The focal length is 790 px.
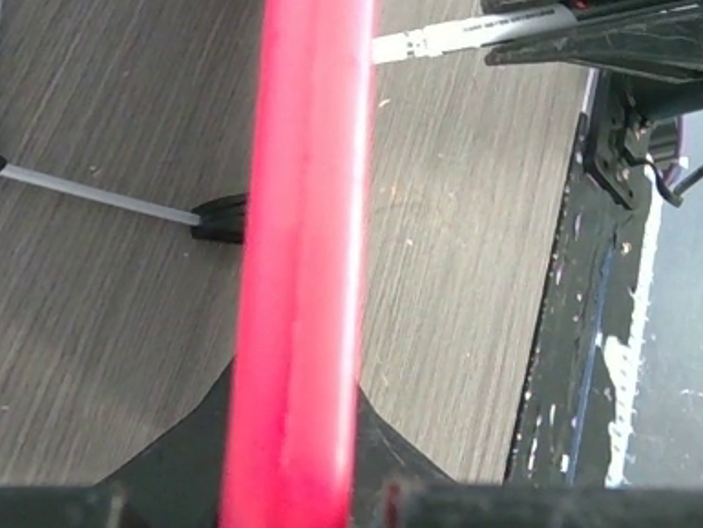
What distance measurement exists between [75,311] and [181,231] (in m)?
0.060

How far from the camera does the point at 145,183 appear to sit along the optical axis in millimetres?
320

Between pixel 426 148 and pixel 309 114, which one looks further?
pixel 426 148

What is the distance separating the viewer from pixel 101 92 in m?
0.310

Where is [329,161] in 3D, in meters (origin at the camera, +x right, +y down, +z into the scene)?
(-0.002, -0.009, 0.067)

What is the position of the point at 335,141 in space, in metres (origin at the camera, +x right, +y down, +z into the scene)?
(-0.002, -0.010, 0.067)

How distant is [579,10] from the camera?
0.252 m

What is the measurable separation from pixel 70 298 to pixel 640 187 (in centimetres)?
48.3

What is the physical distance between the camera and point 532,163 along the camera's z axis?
0.541 meters

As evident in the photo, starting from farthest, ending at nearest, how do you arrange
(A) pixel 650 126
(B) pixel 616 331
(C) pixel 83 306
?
(A) pixel 650 126 → (B) pixel 616 331 → (C) pixel 83 306

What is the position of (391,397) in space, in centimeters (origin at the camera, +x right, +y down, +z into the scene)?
(2.0, 6.9, 41.4)

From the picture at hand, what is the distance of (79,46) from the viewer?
1.002ft

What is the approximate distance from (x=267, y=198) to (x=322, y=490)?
0.024 m

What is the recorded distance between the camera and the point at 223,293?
34.3 cm

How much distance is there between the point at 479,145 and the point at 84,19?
26.5cm

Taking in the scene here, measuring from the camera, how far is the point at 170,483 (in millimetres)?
82

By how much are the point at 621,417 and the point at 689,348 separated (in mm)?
137

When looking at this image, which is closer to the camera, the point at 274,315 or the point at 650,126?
the point at 274,315

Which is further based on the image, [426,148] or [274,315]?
[426,148]

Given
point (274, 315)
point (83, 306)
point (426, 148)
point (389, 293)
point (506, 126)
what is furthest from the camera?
point (506, 126)

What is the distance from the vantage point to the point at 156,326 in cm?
31.7

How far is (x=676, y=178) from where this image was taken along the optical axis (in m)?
0.694

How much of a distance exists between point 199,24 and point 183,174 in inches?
2.77
